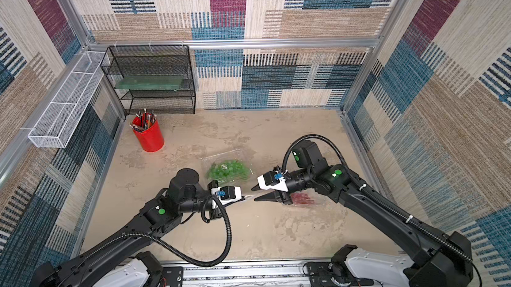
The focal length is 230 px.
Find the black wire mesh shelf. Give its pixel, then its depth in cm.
(143, 77), 109.2 cm
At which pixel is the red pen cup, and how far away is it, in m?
(146, 129), 0.971 m
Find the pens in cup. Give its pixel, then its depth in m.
(144, 121), 1.008 m
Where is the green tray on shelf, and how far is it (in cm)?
(133, 82), 100.0 cm
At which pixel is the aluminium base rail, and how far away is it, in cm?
(281, 285), 74.1 cm
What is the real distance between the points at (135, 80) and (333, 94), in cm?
96.9
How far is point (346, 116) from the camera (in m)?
1.266
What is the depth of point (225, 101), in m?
1.235
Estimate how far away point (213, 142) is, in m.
1.124
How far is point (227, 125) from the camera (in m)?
1.173
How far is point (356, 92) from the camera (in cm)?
116.8
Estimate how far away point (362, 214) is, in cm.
51.2
